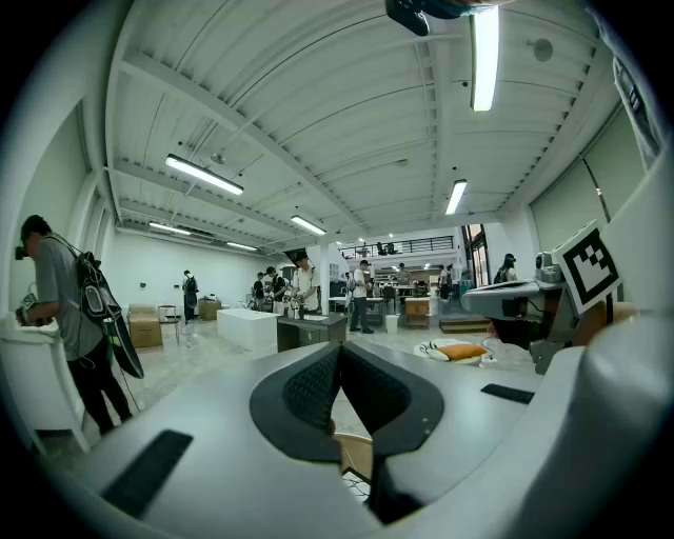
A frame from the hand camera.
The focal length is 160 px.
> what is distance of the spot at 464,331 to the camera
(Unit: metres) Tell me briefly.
The spot at 464,331 sits about 2.95 m away.
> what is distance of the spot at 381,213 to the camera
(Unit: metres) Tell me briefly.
The spot at 381,213 sits about 3.86 m away.
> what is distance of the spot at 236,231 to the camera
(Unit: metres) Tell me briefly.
The spot at 236,231 sits about 4.62 m away.
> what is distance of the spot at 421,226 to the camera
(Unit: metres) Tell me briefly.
The spot at 421,226 sits about 4.24 m away.
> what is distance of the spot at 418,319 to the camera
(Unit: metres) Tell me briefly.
The spot at 418,319 sits about 3.89 m away.
